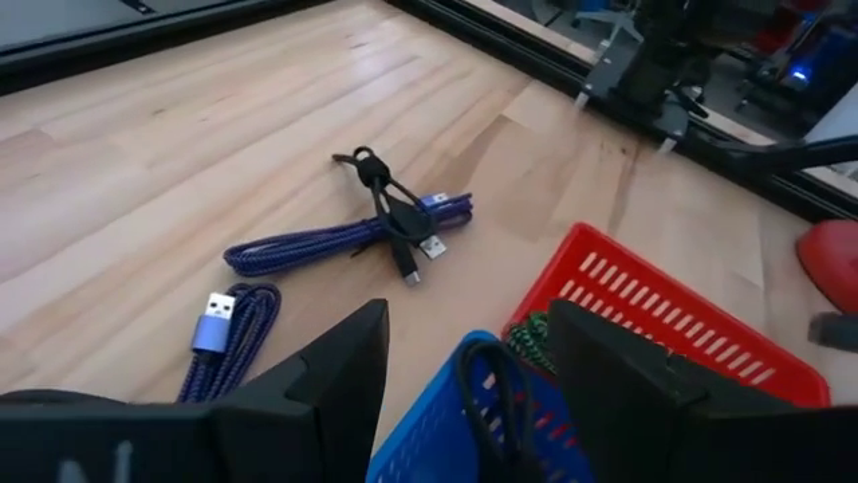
To put the red basket at (x=597, y=275) at the image centre by sliding the object itself, should it move left or right?
left
A crop window starts centred on the image; to move it farther from the red basket at (x=597, y=275), should it slide left or right?
left
